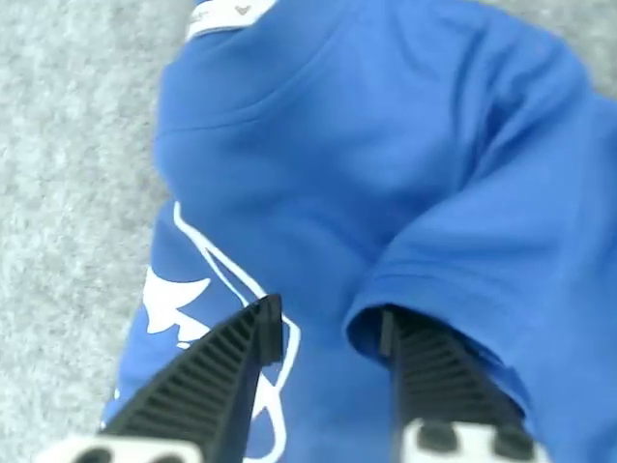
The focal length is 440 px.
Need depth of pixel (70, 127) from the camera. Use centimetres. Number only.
18.3

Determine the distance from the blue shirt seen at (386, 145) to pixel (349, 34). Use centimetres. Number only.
3.5

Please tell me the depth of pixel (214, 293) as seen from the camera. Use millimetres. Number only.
161

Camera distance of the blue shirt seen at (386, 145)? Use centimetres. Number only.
13.4

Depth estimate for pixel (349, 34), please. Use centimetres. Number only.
13.2

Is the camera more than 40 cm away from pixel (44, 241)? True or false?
false

